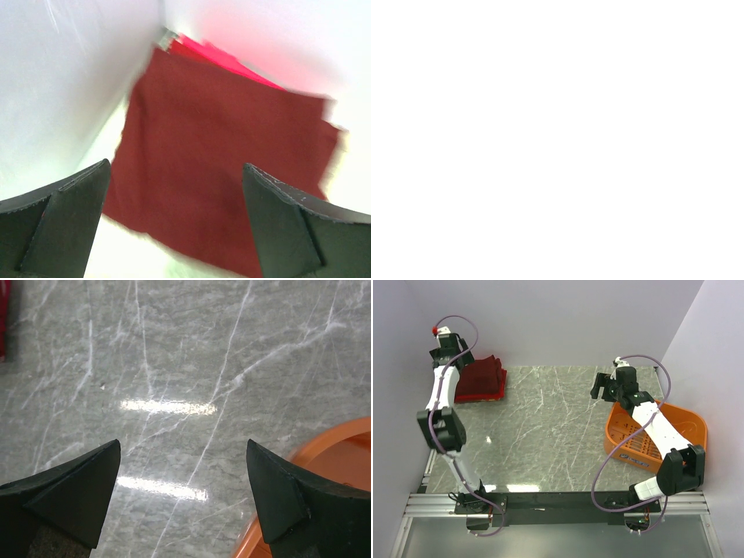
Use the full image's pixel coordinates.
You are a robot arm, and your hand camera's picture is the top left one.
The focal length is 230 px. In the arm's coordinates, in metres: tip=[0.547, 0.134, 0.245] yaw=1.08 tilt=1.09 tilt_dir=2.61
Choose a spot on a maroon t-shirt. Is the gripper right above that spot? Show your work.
Maroon t-shirt: pixel (220, 162)
Spot straight below the gripper: (172, 176)
Error right in the image ≈ 0.061 m
Error up in the image ≈ 0.018 m
Image right, in the arm's axes = (cos(yaw), sin(yaw)) = (cos(1.08), sin(1.08)) = (0.471, 0.882)
Image up, in the arm's axes = (-sin(yaw), cos(yaw)) = (-0.882, 0.471)
Move = error right · image right + error up · image up = 0.061 · (0.471, 0.882) + 0.018 · (-0.882, 0.471) = (0.013, 0.062) m
New position = tip + move = (0.547, 0.134) + (0.013, 0.062) = (0.560, 0.196) m
Length of the move = √(0.013² + 0.062²) = 0.063 m
Lined up (within 0.02 m)? 0.063 ≥ 0.02, so no
